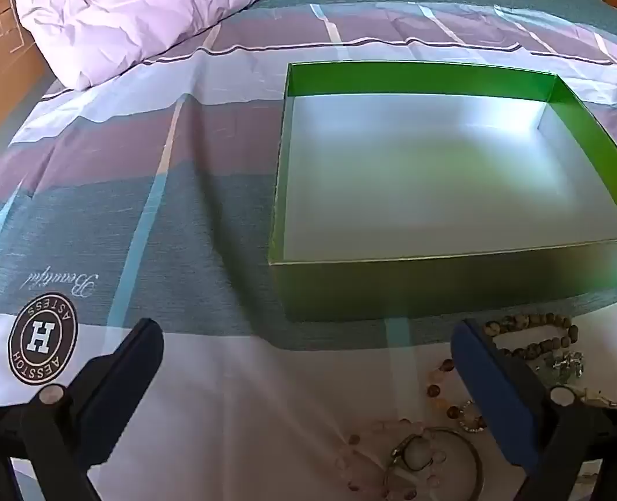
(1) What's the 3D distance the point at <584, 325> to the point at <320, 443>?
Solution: roughly 20.1 cm
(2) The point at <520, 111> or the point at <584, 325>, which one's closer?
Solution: The point at <584, 325> is closer.
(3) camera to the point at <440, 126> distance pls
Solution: Around 32.1 cm.
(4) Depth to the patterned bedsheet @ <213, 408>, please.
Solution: Somewhere near 19.5 cm.
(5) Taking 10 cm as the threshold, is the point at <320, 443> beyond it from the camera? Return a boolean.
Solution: true
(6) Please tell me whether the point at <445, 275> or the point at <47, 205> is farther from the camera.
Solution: The point at <47, 205> is more distant.
